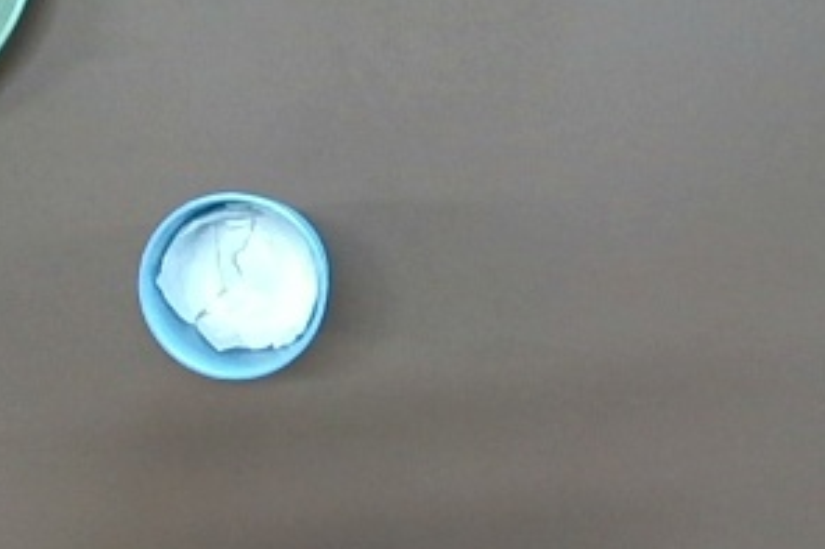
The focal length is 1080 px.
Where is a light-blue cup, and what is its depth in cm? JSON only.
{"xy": [227, 363], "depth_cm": 49.9}
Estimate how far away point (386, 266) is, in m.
0.557
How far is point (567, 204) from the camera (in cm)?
55.0
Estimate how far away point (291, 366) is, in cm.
56.7
